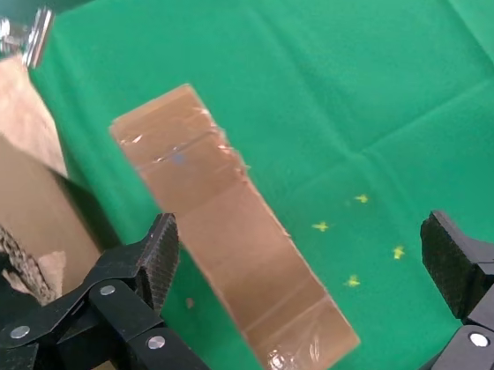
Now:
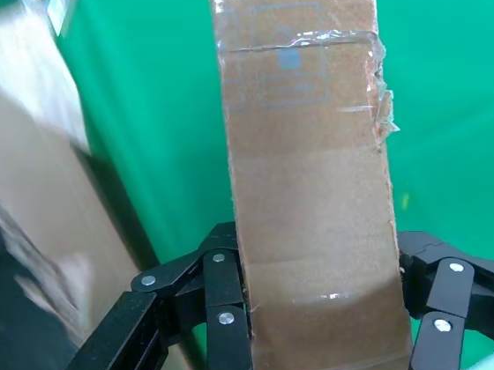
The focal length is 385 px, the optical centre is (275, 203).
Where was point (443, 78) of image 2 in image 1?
[388, 81]
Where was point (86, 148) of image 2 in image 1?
[64, 173]
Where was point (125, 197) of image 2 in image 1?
[102, 214]
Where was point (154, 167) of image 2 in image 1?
[127, 182]
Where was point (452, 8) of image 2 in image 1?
[388, 19]
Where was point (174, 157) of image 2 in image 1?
hidden
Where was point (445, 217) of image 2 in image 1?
[405, 205]
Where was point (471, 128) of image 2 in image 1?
[419, 123]
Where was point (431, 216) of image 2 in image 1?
[392, 206]
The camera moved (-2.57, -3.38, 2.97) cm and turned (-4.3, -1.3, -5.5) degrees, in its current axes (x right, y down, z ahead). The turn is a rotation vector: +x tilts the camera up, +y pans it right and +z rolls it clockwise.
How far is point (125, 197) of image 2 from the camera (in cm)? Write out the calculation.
Match in image 1: (102, 214)
Lens distortion: small
Corrected for the turn = (102, 214) rotated by (4.3, 1.3, 5.5) degrees = (113, 169)
Parallax in y = 169 − 197 = -28 px
Pixels from centre = 169 − 203 = -34 px
Depth = (focal length × move down − pixels from centre × move ahead) / parallax = (385 × (-3.38) − (-34) × 2.97) / (-28) = (-1301.3 − (-100.98)) / (-28) = -1200.32 / (-28) = 42.9 cm
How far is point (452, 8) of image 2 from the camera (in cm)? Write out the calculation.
Match in image 1: (388, 19)
Lens distortion: small
Corrected for the turn = (388, 19) rotated by (4.3, 1.3, 5.5) degrees = (422, -7)
Parallax in x = 422 − 452 = -30 px
Pixels from centre = 422 − 275 = 147 px
Depth = (focal length × move right − pixels from centre × move ahead) / parallax = (385 × (-2.57) − 147 × 2.97) / (-30) = (-989.45 − 436.59) / (-30) = -1426.04 / (-30) = 47.5 cm
